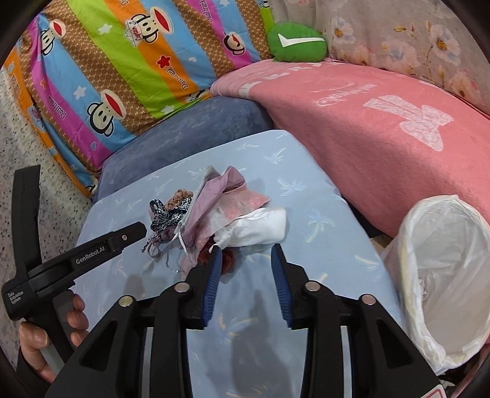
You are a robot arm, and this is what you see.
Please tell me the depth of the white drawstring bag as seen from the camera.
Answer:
Looks like 21.6 cm.
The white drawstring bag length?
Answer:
8.4 cm end to end.
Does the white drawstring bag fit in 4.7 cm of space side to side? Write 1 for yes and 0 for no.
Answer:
1
